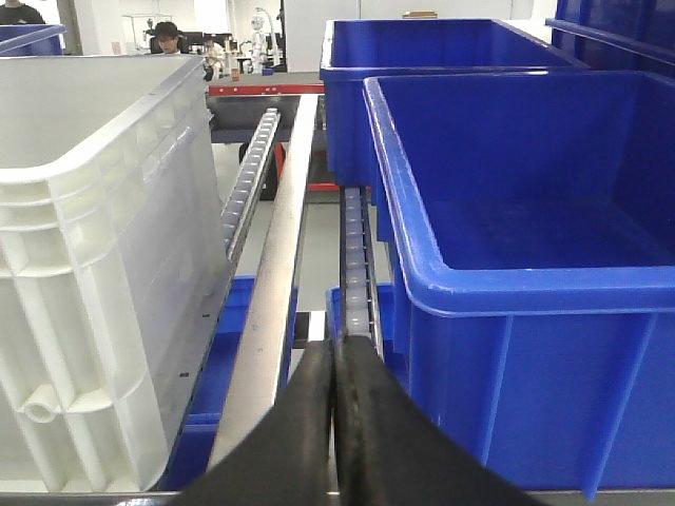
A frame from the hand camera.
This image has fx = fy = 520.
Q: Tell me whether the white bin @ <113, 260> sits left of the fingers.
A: yes
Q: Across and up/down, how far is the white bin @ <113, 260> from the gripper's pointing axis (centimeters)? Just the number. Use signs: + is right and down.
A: (-11.1, 3.7)
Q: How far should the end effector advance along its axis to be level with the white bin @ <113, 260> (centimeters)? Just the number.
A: 14.4
